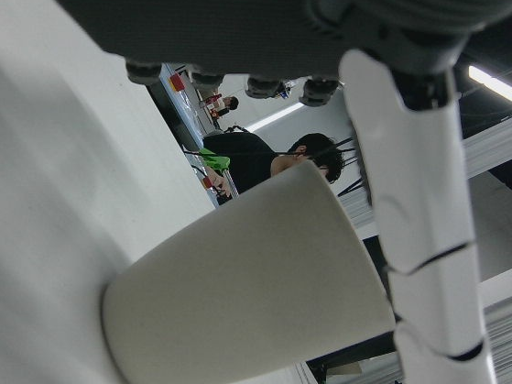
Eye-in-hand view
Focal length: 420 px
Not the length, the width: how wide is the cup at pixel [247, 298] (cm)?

Approximately 6 centimetres

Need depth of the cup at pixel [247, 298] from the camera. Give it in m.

Approximately 0.15 metres

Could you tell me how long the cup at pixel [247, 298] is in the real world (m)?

Approximately 0.11 metres

